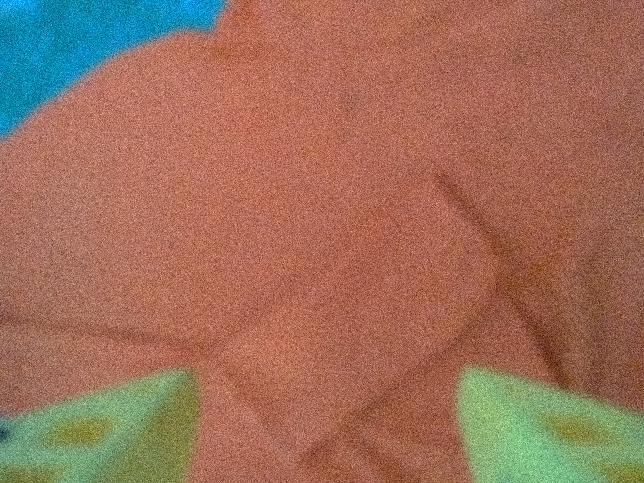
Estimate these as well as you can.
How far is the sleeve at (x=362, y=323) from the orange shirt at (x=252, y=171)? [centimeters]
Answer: approximately 11.5 cm
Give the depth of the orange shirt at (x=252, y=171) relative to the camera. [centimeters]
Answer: approximately 24.6 cm
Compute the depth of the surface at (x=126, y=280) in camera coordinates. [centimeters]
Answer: approximately 30.3 cm
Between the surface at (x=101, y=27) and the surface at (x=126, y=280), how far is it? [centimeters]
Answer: approximately 21.2 cm
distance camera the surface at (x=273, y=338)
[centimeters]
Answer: approximately 23.6 cm
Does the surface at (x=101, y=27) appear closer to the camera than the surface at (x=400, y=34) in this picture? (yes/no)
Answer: no
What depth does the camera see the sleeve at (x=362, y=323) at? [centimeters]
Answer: approximately 20.8 cm
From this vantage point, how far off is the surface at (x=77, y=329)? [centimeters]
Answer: approximately 33.5 cm
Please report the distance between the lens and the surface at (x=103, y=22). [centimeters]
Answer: approximately 32.3 cm
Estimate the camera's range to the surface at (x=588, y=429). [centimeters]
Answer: approximately 7.0 cm
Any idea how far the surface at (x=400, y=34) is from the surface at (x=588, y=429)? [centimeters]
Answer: approximately 19.1 cm
